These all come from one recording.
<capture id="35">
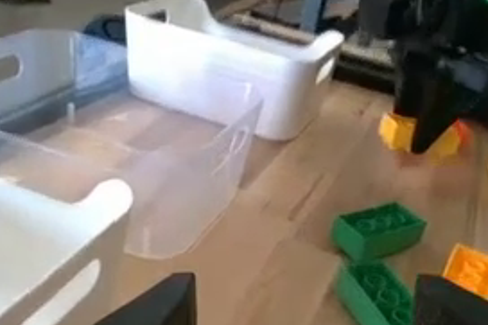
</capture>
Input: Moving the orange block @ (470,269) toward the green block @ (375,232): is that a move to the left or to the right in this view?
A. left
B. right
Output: A.
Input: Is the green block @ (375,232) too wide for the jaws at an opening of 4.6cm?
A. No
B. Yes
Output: A.
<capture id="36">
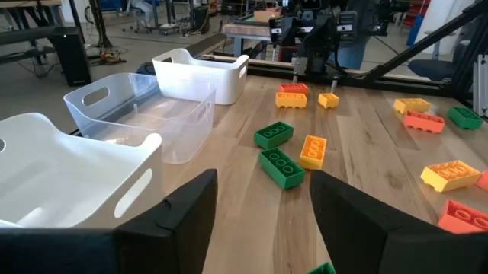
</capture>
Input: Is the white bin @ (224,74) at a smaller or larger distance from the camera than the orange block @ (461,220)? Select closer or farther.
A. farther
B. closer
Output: A.
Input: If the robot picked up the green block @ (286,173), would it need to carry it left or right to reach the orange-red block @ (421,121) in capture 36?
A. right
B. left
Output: A.
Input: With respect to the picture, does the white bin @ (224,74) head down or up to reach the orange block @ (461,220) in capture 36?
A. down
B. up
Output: A.
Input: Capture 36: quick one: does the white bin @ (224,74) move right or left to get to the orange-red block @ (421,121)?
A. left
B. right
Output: B.
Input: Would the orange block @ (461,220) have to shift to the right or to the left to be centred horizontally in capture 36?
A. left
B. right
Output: A.
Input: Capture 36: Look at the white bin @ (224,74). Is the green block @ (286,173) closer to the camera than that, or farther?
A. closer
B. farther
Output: A.
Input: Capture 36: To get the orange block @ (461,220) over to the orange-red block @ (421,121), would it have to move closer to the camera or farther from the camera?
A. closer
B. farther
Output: B.
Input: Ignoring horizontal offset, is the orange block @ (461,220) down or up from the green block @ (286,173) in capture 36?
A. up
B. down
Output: B.
